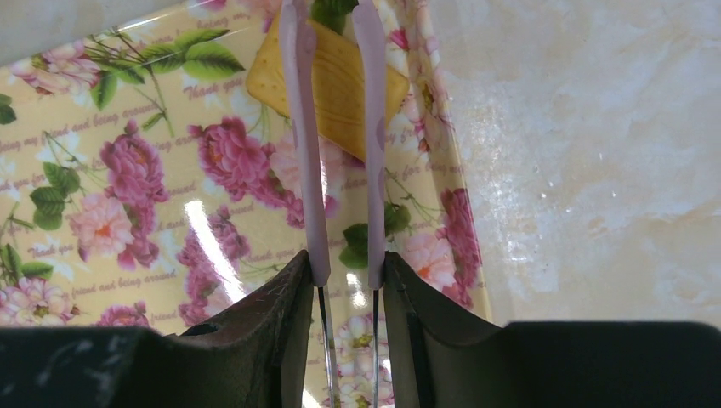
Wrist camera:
distance camera the point at [411, 295]
Answer in millimetres. 95 mm
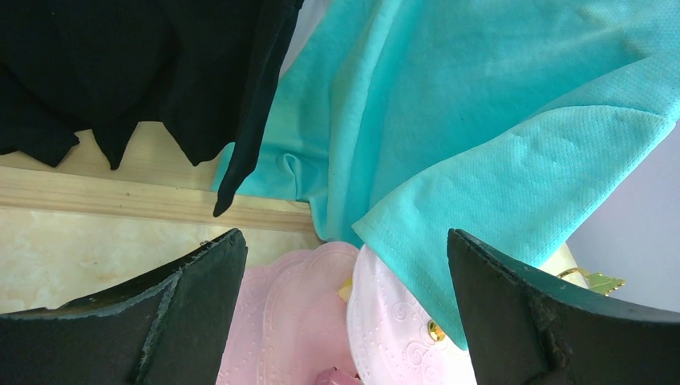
distance camera the point at [584, 237]
Answer in millimetres. 828 mm
